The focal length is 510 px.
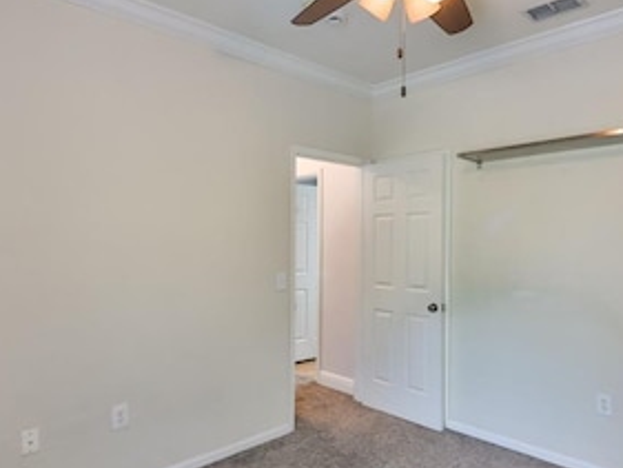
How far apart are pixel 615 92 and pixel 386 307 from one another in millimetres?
2165

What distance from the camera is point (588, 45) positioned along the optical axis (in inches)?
114

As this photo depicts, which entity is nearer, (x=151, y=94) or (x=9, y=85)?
(x=9, y=85)

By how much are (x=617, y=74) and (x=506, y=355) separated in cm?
184

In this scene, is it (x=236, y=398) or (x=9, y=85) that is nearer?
(x=9, y=85)

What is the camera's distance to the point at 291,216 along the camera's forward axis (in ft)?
11.8

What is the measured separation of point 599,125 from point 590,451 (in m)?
1.90

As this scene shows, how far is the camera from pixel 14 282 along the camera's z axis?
8.06ft

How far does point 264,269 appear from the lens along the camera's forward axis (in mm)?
3478

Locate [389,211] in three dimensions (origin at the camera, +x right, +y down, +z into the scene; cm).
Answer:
(63, -18, 400)

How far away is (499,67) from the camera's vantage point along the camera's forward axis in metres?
3.31

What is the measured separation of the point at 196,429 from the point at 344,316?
180 cm

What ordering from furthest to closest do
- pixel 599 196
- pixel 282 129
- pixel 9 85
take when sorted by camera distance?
pixel 282 129 > pixel 599 196 > pixel 9 85

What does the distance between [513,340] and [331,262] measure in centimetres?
184

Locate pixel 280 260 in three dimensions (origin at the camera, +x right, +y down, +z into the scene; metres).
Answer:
(-0.20, 0.18, 3.56)

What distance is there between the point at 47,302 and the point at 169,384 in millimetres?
846

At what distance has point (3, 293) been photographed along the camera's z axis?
95.3 inches

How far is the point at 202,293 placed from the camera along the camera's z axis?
3.16 m

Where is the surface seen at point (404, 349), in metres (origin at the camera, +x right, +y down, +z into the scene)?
(0.73, 0.87, 3.89)

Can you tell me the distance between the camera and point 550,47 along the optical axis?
304cm

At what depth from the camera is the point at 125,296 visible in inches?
111

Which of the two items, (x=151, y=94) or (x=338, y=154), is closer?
(x=151, y=94)

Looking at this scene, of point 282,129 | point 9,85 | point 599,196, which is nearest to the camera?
point 9,85
